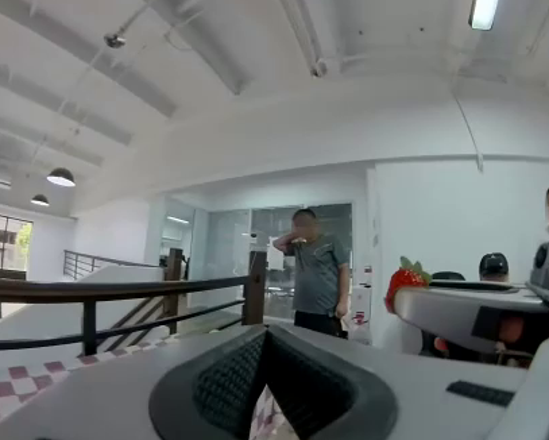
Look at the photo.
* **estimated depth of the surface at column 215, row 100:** 9.8 ft.
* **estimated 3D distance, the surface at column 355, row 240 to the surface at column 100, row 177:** 20.1 ft.
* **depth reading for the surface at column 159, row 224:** 11.6 ft.
